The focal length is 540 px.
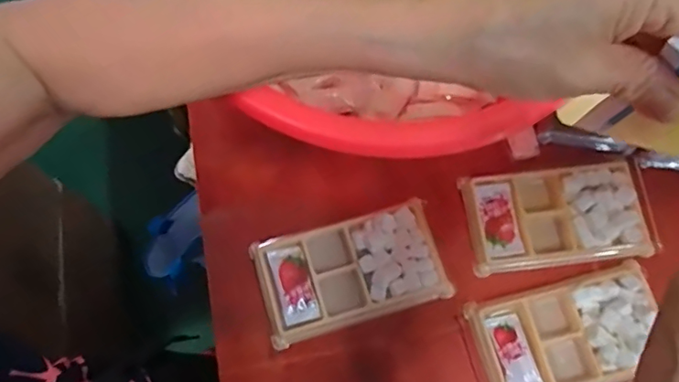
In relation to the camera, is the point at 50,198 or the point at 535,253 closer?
the point at 535,253

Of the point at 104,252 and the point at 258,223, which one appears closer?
the point at 258,223

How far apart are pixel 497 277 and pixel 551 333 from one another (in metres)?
0.05

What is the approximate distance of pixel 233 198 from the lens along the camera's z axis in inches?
16.90

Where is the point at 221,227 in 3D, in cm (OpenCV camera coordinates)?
(-9.2, 2.8, 42.3)

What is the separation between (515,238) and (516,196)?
3.3cm

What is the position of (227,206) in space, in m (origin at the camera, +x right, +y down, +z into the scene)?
(-0.089, 0.012, 0.427)

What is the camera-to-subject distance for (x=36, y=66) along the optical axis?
255 mm

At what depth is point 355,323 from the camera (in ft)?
1.29

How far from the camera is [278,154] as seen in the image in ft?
1.43

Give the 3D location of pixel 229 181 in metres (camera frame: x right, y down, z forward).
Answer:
(-0.088, -0.008, 0.432)

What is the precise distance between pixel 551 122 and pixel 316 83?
19.1 centimetres

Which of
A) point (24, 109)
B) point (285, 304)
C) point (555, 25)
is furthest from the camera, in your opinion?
point (285, 304)

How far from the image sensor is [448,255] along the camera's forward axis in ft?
1.35

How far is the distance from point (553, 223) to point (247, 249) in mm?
237

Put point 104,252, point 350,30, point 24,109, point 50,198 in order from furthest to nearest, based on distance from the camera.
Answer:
point 104,252
point 50,198
point 24,109
point 350,30

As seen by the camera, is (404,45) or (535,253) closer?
(404,45)

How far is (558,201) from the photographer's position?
420 millimetres

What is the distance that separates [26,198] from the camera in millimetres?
710

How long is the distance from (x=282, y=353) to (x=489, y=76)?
0.877 ft

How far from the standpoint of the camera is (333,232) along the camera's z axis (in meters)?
0.42

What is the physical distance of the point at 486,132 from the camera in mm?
322

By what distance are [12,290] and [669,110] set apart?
79.3 cm
